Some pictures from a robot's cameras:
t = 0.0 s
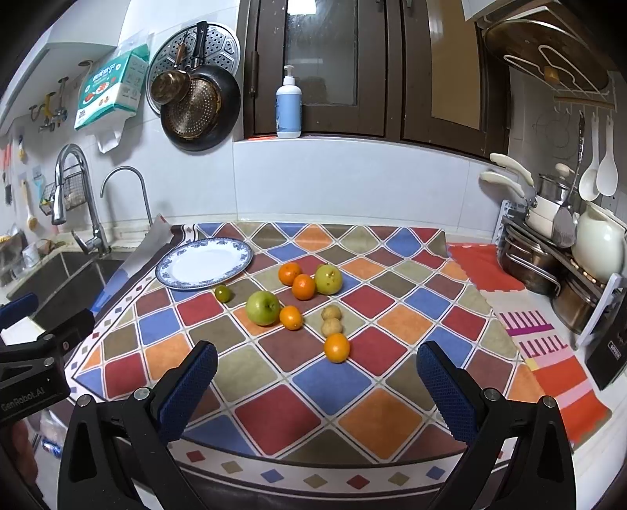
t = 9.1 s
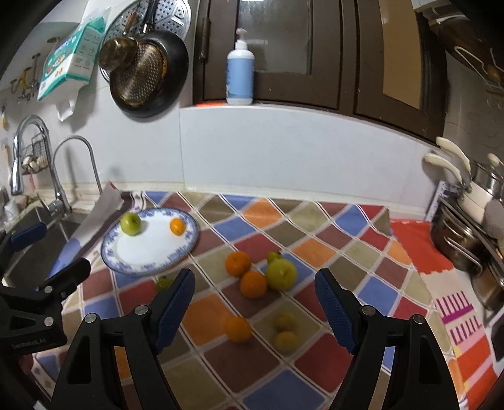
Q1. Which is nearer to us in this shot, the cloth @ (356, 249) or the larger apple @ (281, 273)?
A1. The larger apple

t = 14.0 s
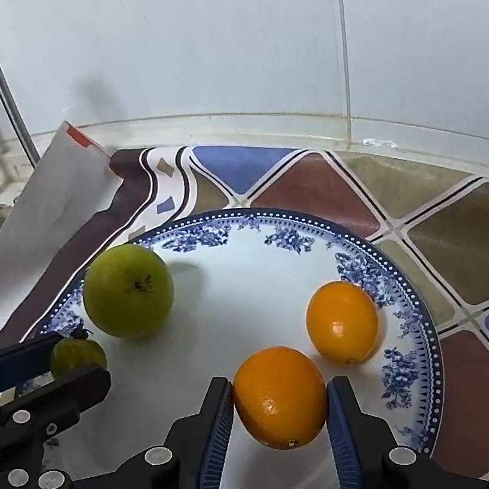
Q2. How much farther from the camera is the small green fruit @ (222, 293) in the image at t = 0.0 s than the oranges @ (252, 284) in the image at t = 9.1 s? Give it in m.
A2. 0.115 m

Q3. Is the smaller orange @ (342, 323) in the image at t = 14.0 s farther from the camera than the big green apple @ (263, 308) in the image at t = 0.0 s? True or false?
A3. False

